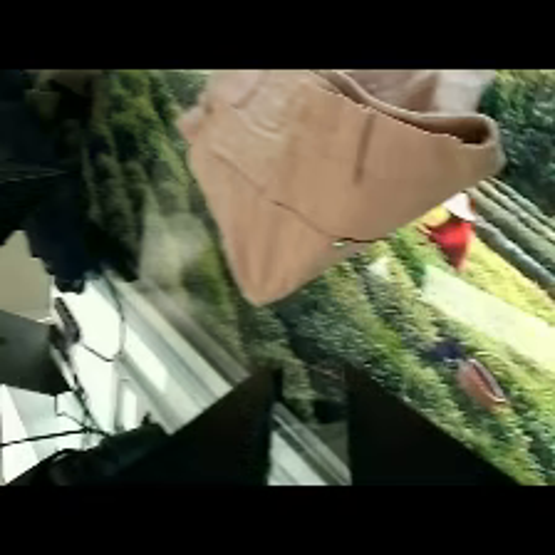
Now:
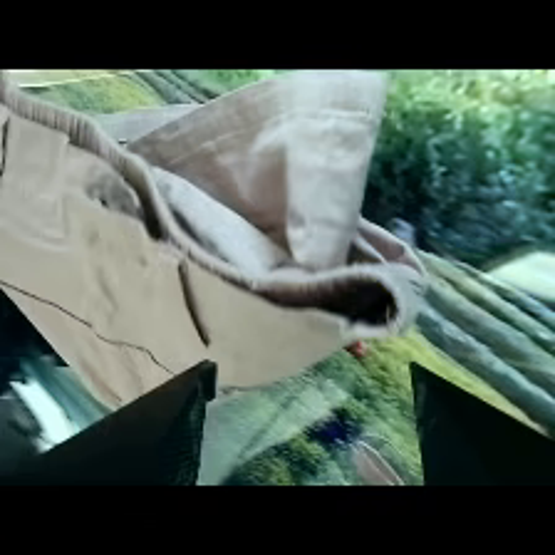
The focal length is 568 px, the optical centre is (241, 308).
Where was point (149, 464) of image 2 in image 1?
on the gripper
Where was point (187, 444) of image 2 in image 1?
on the gripper
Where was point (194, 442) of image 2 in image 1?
on the gripper
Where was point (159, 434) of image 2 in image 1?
on the gripper
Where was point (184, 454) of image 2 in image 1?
on the gripper
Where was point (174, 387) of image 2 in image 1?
on the gripper
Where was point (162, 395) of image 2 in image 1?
on the gripper
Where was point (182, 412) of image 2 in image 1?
on the gripper
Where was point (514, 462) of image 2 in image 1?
on the gripper
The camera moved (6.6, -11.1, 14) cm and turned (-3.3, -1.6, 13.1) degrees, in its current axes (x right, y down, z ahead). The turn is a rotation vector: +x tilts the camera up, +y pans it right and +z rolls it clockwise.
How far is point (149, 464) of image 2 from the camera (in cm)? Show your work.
Match in image 1: it moves with the camera, so can't triangulate
Estimated depth ~ 11.7 cm
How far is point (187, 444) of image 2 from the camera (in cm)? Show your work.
Match in image 1: it moves with the camera, so can't triangulate
Estimated depth ~ 14.3 cm
